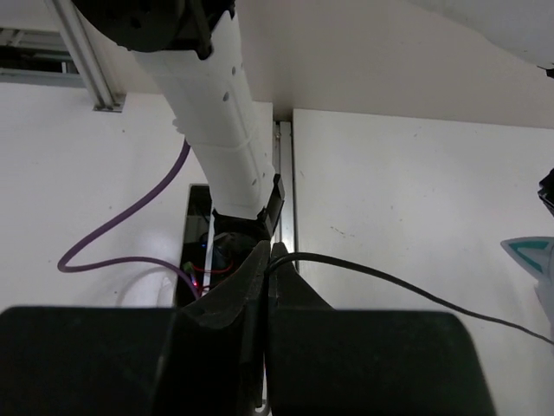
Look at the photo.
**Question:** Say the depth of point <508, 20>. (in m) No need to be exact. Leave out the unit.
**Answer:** 0.15

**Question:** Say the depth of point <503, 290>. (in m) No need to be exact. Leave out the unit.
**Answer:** 0.51

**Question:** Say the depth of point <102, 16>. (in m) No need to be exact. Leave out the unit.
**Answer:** 0.18

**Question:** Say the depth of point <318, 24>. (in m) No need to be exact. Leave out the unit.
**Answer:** 0.52

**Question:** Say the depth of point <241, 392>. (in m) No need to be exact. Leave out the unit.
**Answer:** 0.07

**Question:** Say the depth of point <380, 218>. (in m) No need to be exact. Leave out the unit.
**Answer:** 0.55

